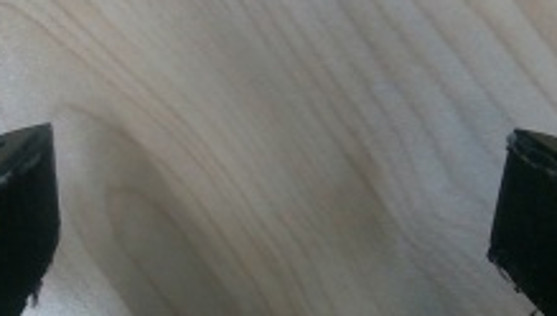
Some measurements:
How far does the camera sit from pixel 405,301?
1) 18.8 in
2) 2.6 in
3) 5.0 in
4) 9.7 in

3

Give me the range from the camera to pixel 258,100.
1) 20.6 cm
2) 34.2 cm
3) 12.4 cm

3

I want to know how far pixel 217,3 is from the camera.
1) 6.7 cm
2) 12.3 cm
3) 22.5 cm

2

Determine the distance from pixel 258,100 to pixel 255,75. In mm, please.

6 mm

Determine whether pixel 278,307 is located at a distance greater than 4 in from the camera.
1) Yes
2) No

1

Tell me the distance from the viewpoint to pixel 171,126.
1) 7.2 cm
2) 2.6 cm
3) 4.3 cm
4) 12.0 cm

4

